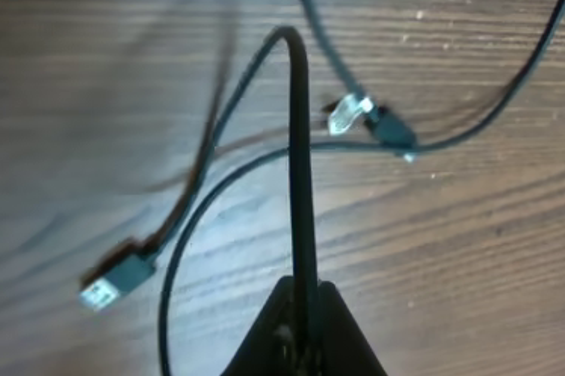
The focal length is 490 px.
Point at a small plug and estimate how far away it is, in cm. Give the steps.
Pixel: (127, 269)
Opposite edges: (104, 260), (128, 291)
Size in pixels = √((128 - 104)² + (291 - 260)²) = 39 px
Real size ≈ 1.7 cm
Depth = focal length · real size / size in pixels = 490 · 1.7 / 39 = 21.4 cm
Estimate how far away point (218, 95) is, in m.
0.18
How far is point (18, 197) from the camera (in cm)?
18.0
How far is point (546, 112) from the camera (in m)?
0.24
